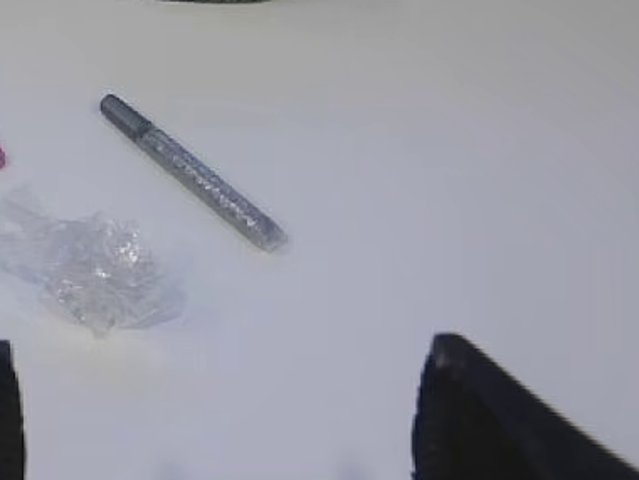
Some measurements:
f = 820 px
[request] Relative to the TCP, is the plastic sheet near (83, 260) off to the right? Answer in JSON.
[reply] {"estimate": false}
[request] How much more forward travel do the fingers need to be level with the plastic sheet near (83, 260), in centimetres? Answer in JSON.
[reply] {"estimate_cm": 25.1}
